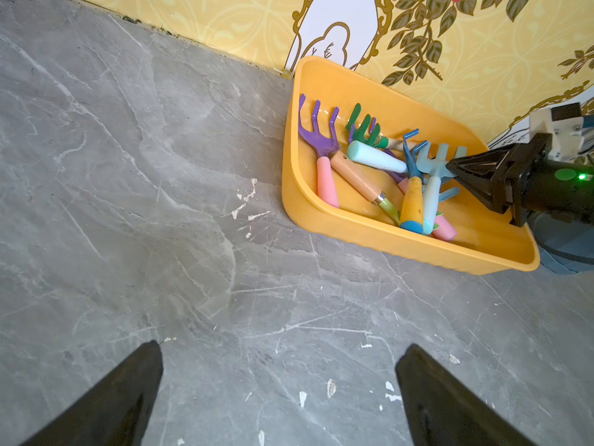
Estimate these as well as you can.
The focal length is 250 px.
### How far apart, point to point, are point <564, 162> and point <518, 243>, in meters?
Roughly 0.115 meters

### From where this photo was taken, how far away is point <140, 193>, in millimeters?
Roughly 233 millimeters

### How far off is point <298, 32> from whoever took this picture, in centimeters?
Roughly 40.1 centimeters

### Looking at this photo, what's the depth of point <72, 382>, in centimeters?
Roughly 16.0 centimeters

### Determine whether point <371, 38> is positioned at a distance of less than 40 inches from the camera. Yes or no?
Yes

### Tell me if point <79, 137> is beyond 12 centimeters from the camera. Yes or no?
Yes

